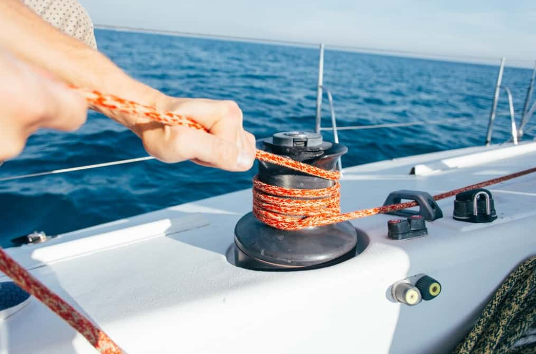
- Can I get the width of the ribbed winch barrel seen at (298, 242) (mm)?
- 173 millimetres
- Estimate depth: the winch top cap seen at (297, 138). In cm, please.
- 73 centimetres
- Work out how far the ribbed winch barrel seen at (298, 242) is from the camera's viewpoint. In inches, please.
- 29 inches
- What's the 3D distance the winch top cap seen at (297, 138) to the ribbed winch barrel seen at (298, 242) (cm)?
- 13 centimetres
